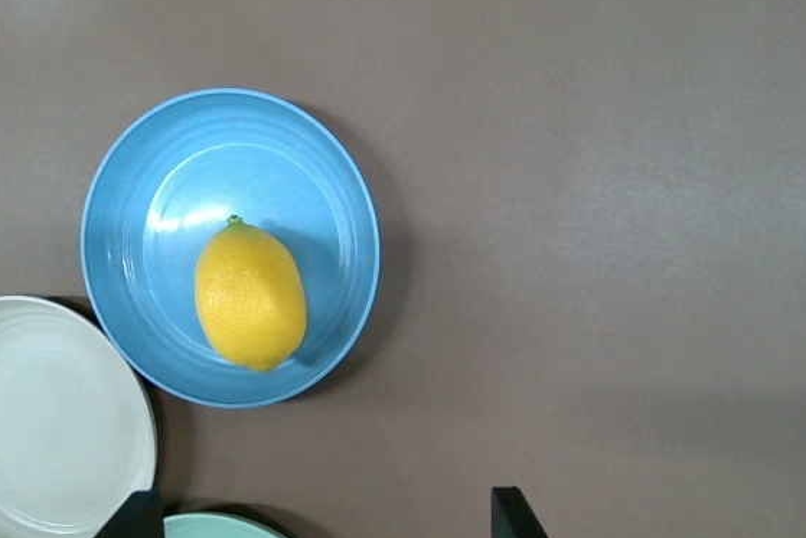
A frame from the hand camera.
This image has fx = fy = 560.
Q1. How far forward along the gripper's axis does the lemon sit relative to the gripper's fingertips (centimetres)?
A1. about 14.8 cm

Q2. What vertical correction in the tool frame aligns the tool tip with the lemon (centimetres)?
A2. up: 3.6 cm

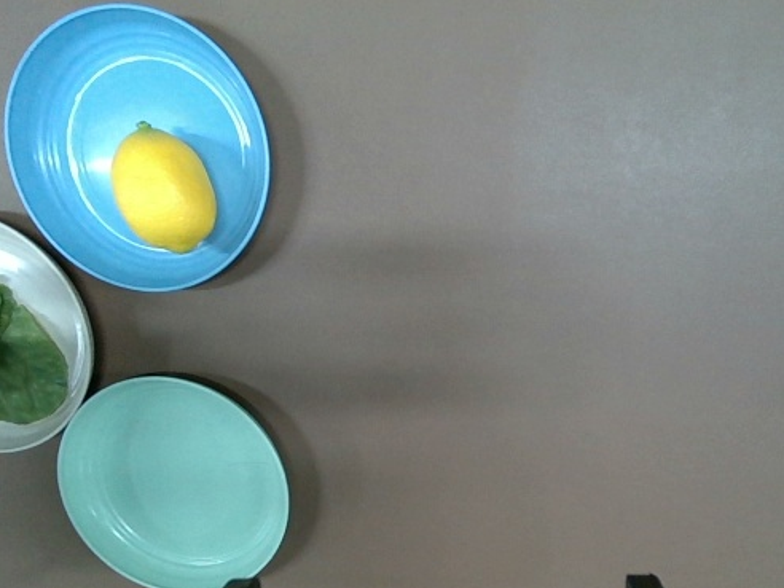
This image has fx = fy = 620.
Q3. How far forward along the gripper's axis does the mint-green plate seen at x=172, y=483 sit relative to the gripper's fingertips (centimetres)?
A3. about 35.6 cm

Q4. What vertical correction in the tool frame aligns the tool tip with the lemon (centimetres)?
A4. up: 14.7 cm

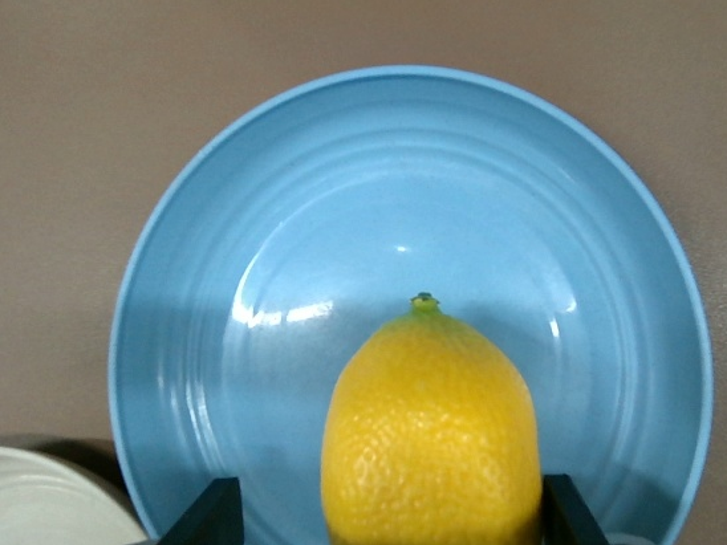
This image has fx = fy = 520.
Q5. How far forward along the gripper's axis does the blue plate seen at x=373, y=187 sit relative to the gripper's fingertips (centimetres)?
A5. about 3.4 cm

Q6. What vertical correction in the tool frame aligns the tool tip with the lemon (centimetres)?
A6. up: 2.3 cm

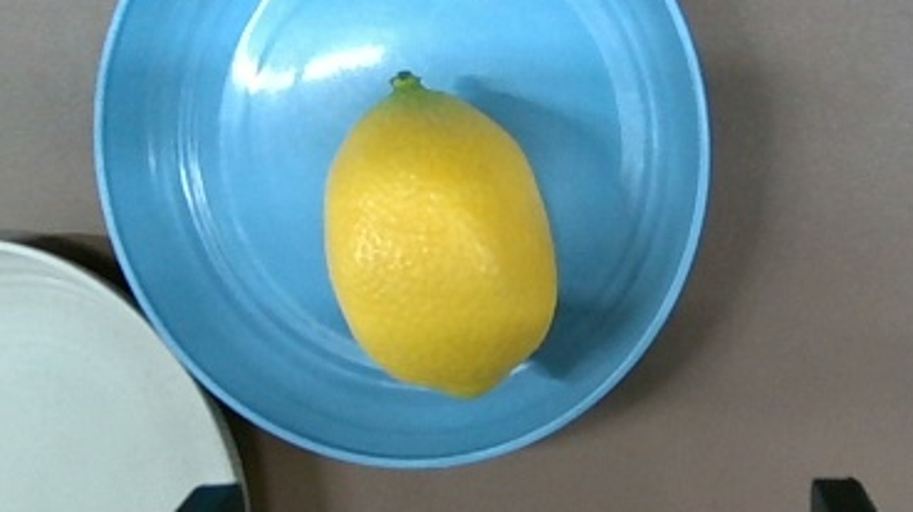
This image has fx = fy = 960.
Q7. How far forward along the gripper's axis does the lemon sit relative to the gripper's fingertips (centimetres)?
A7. about 8.7 cm

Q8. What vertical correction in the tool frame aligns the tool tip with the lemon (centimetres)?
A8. up: 2.8 cm

